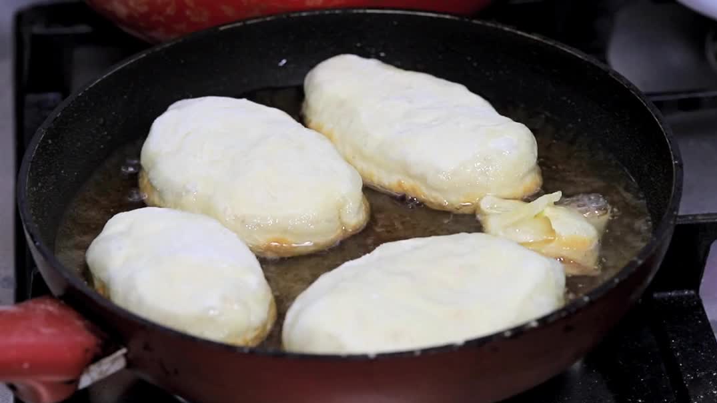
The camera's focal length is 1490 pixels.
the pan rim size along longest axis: 268 millimetres
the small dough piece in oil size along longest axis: 58 millimetres
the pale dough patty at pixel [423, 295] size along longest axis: 116 millimetres
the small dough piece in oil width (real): 30 millimetres
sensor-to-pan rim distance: 564 millimetres
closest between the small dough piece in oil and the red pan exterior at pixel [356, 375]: the red pan exterior
